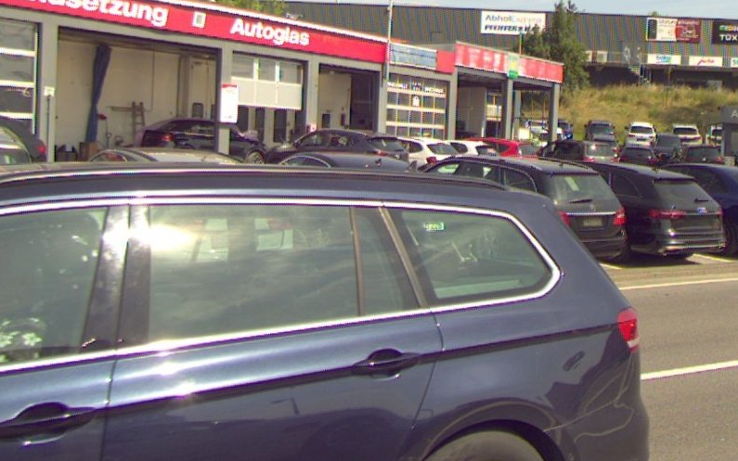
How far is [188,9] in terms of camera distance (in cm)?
2407

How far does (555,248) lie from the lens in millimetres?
3327

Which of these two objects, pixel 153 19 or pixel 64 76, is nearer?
pixel 153 19

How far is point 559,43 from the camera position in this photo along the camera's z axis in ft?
243

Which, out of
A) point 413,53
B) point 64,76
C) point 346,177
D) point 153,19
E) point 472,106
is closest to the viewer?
point 346,177

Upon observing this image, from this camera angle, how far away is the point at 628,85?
77295mm

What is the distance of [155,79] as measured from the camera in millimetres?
31076

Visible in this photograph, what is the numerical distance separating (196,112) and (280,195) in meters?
25.7

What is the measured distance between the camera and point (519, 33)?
7517 cm

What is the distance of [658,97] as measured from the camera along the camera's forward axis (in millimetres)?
74710

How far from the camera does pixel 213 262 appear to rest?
373 centimetres

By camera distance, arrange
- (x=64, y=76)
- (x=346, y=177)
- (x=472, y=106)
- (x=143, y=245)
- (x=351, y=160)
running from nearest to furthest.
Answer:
(x=143, y=245) → (x=346, y=177) → (x=351, y=160) → (x=64, y=76) → (x=472, y=106)

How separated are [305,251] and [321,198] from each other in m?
0.22

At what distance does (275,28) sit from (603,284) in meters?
24.5

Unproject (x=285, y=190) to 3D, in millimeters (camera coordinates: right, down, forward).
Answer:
(-261, -121, 2833)

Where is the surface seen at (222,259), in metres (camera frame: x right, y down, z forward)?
(-0.58, 0.10, 3.59)

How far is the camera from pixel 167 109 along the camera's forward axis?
31.6 meters

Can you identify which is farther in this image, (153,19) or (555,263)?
(153,19)

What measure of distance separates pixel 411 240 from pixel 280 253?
1.55 m

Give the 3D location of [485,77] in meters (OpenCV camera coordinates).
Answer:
(5.72, -7.23, 44.43)

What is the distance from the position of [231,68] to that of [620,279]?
2785cm

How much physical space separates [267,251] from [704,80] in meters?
81.9

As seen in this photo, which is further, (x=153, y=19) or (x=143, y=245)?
(x=153, y=19)
